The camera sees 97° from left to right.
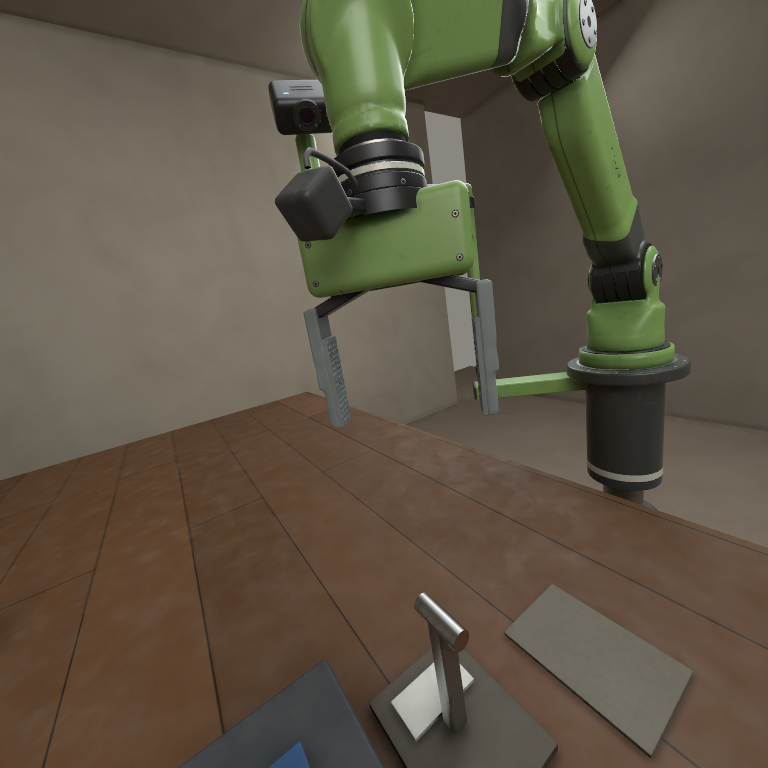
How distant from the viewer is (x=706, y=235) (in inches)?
79.60

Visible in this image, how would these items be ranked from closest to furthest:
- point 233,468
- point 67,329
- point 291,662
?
point 291,662 → point 233,468 → point 67,329

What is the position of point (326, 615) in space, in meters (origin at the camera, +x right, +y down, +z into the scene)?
(-0.070, 0.281, 0.412)

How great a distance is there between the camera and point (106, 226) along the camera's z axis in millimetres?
1807

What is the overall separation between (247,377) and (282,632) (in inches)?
81.77

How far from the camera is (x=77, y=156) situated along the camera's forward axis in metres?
1.72

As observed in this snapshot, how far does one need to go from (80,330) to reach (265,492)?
1.79 m

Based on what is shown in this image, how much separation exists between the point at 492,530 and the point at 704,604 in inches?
9.10

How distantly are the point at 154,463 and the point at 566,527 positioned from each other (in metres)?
1.09

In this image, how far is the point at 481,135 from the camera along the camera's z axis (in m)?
3.02

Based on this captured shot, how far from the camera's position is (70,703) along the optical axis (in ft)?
1.17

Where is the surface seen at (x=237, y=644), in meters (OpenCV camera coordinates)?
(-0.170, 0.302, 0.393)

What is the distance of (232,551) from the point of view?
55.8 cm

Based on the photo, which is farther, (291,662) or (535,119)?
(535,119)

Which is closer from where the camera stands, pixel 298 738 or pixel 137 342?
pixel 298 738

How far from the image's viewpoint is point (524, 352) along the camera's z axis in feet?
10.62

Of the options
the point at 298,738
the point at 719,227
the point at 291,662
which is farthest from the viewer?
the point at 719,227

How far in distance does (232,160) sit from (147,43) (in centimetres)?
61.6

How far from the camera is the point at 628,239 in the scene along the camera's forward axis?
46.1cm

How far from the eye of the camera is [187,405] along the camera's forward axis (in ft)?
6.91

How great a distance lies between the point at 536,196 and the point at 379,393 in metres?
2.07

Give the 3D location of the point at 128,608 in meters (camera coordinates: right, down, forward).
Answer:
(-0.357, 0.314, 0.474)

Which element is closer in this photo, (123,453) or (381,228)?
(381,228)
